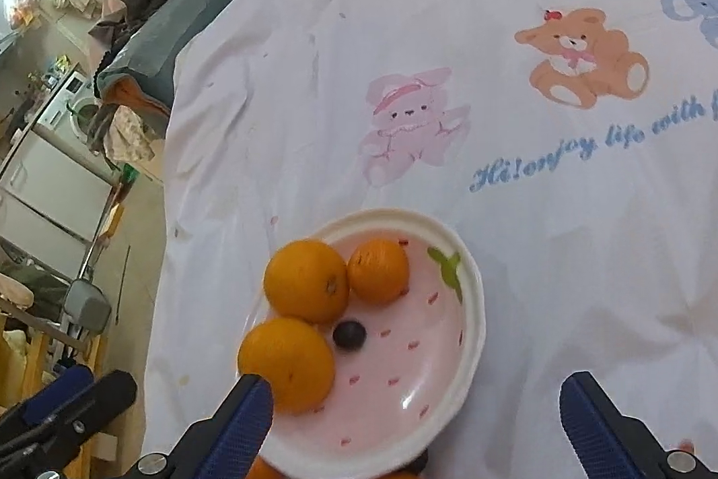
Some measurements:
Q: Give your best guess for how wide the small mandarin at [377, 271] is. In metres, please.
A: 0.043 m
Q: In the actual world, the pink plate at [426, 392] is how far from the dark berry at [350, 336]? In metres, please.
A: 0.069 m
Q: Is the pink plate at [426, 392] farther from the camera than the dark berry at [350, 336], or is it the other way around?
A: the dark berry
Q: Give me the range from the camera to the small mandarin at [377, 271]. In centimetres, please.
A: 27.3 cm
